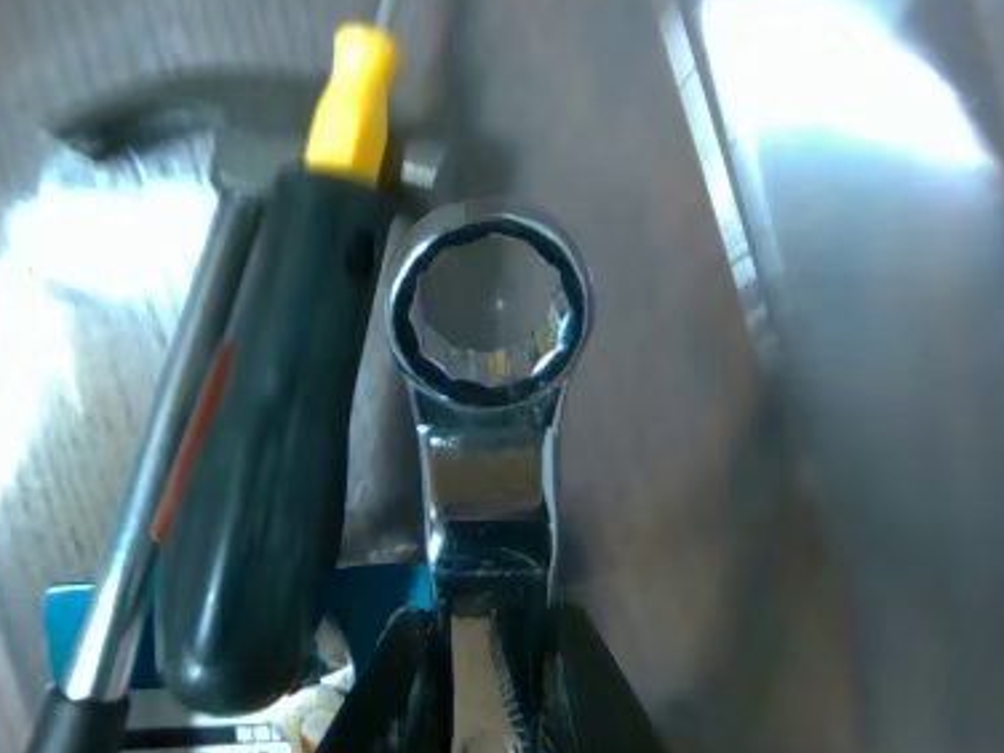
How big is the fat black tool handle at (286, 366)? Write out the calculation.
Physical span ≈ 7.0 cm
Endpoints: (217, 711), (324, 177)
Span in the image = √((324 - 217)² + (711 - 177)²) = 545 px
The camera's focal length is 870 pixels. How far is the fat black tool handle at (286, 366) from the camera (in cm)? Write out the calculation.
Distance from the camera = focal length · physical span / span in the image = 870 · 7.0 / 545 = 11.2 cm
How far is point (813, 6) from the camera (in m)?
0.145
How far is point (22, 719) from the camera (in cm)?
17.3
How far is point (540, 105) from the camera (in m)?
0.151
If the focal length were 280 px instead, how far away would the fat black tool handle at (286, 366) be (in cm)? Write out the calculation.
Distance from the camera = focal length · physical span / span in the image = 280 · 7.0 / 545 = 3.6 cm
